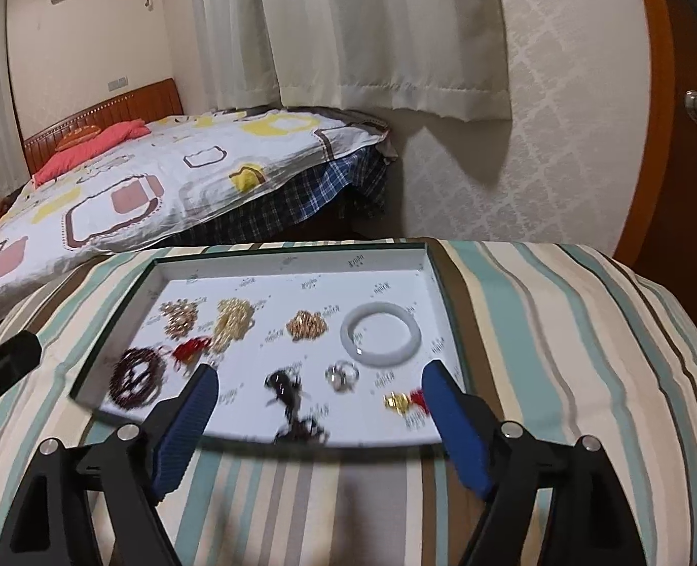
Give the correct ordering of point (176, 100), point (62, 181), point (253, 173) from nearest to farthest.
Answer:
point (253, 173) → point (62, 181) → point (176, 100)

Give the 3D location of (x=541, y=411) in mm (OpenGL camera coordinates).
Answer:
(160, -102, -201)

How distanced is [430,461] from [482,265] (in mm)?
260

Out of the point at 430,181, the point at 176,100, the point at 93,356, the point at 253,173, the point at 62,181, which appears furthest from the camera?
the point at 176,100

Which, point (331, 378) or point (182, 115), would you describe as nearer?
point (331, 378)

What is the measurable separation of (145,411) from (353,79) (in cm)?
87.4

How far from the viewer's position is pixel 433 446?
0.178 meters

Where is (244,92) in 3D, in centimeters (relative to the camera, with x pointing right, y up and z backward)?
(-41.6, 80.3, -106.7)

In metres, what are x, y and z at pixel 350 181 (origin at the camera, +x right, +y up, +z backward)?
(0.007, 0.255, -0.754)

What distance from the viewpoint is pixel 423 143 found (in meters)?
0.822

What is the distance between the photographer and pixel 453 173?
80.5cm

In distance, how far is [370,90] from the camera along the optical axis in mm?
739

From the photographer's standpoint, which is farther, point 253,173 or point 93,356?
point 253,173

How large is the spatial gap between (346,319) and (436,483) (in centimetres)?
16.3

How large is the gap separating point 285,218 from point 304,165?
14.9 centimetres

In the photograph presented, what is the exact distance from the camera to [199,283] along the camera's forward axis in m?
0.346

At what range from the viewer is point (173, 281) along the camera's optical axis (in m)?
0.351

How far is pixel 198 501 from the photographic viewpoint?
0.158 meters

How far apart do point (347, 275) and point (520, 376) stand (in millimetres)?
206

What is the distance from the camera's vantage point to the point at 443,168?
82.2cm

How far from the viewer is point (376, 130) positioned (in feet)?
2.796

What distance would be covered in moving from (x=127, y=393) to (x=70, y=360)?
123 mm

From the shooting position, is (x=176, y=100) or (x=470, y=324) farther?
(x=176, y=100)
